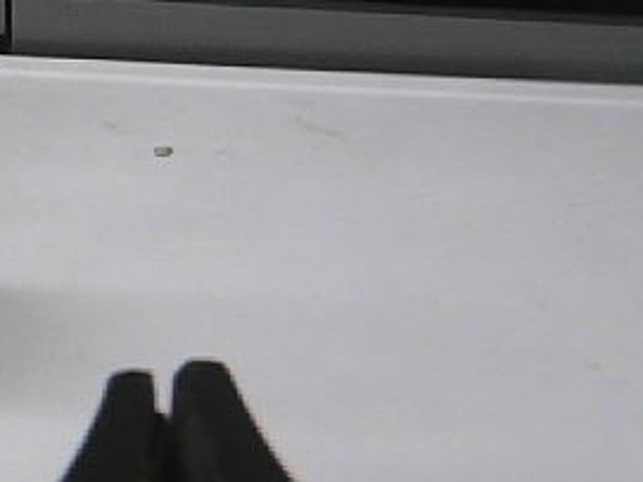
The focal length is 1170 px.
<question>Please determine how far apart the spot at pixel (606, 255) and the spot at pixel (371, 15) are. In centimetres, please. Answer in JSON.</question>
<answer>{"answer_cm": 18.4}</answer>
<question>So how far away from us is the spot at pixel (172, 29) in this picture in centimetres? Answer in JSON.</question>
<answer>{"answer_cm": 58.4}</answer>
<question>What depth would a depth sensor at the camera report for the spot at pixel (179, 397) in centimetres? Answer in JSON.</question>
<answer>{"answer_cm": 10.7}</answer>
<question>What's the distance to the spot at pixel (371, 15) from the camera position in centimetres? Answer in JSON.</question>
<answer>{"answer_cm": 59.0}</answer>
<question>Could you work out the distance between the spot at pixel (103, 293) and the spot at pixel (568, 419) in centimetres? Answer in JSON.</question>
<answer>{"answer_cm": 16.1}</answer>
<question>the camera and the spot at pixel (568, 419) less than 20 centimeters apart? Answer in JSON.</question>
<answer>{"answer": false}</answer>
<question>In this photo, does the spot at pixel (606, 255) lie less than 100 centimeters from the point the shot was taken from? Answer in JSON.</question>
<answer>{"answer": true}</answer>
<question>Tell me how far into the scene the spot at pixel (105, 217) sits, measured from the camera. In centimetres, please. Answer in JSON.</question>
<answer>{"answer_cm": 45.9}</answer>
